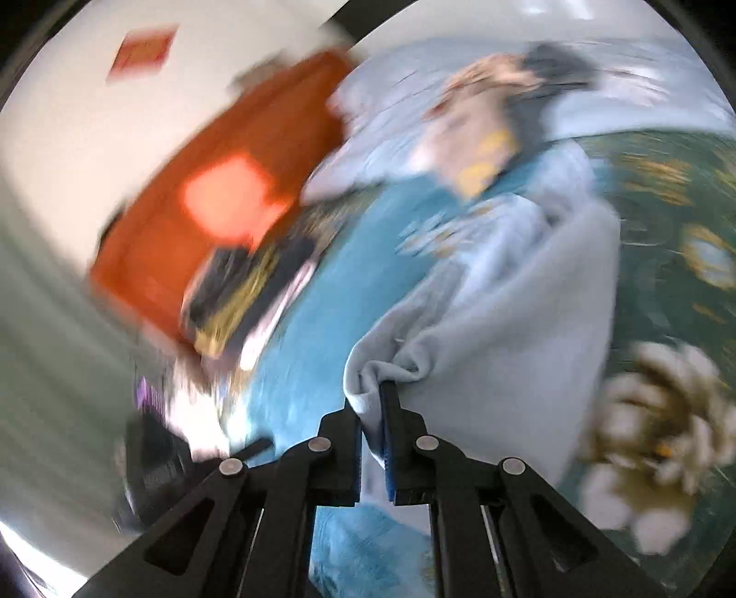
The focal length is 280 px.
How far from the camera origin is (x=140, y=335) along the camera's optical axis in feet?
2.961

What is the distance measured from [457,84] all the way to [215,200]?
922mm

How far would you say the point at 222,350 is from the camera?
0.561 m

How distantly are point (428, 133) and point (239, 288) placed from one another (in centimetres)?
58.5

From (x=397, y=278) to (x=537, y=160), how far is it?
12.61 inches

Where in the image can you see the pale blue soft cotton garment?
(506, 295)

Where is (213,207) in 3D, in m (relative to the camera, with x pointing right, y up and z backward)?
(-0.591, 0.419, -0.913)

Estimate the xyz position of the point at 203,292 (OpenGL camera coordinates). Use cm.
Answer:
(-34.9, 5.2, -53.0)

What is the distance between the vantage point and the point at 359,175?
781 mm

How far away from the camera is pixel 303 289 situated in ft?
2.105

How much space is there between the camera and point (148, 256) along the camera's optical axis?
2.609 feet

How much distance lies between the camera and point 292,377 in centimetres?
46.4

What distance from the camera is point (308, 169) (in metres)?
1.123

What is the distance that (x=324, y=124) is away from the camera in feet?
3.657

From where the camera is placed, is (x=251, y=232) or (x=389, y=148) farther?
(x=251, y=232)

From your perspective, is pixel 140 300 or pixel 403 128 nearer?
pixel 403 128

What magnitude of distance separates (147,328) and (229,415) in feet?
2.134

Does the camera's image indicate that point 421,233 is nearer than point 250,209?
Yes
